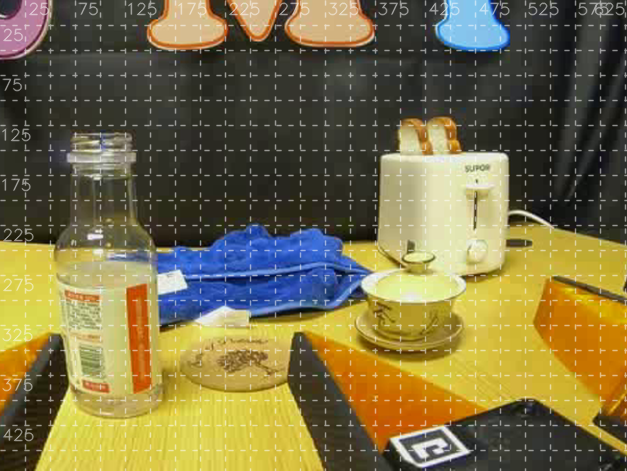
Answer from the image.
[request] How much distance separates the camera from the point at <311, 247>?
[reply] 19.9in
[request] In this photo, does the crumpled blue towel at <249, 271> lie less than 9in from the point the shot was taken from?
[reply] no
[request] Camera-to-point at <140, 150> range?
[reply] 24.7in
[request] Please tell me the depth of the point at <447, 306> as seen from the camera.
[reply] 14.6in
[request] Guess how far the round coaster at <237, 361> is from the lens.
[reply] 14.1in
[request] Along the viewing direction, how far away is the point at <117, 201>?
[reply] 9.0in
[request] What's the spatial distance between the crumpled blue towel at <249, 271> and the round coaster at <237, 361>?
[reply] 5.6in
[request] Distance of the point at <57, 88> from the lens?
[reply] 21.8in
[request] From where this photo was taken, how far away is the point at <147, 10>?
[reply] 21.5in
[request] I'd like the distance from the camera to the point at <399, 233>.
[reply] 23.8in
